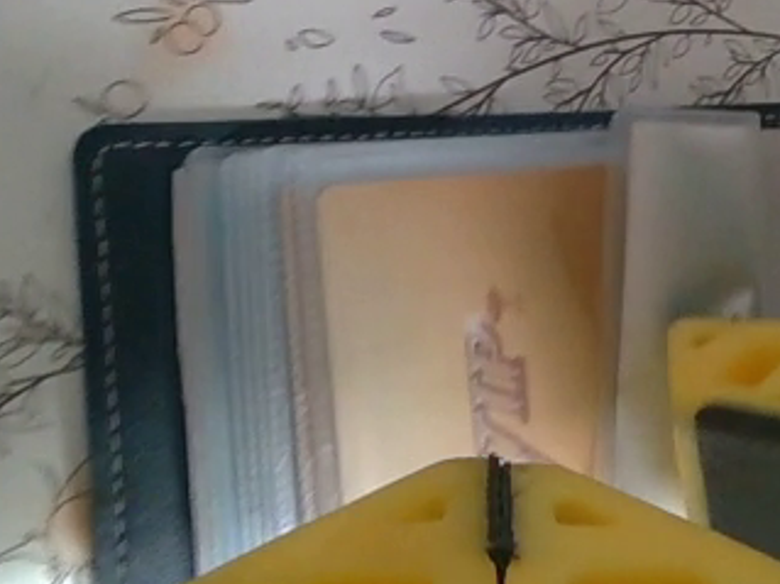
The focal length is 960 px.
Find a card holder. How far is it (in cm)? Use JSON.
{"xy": [125, 162], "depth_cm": 13.7}
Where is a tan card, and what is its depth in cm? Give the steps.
Location: (463, 282)
Edges: (328, 343), (598, 320)
Size in pixels = √((598 - 328)² + (343 - 320)²) = 271 px
Physical size ≈ 4.5 cm
Depth = focal length · physical size / size in pixels = 960 · 4.5 / 271 = 15.9 cm
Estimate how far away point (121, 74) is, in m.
0.14
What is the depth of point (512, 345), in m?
0.15
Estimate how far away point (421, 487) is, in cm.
8.4
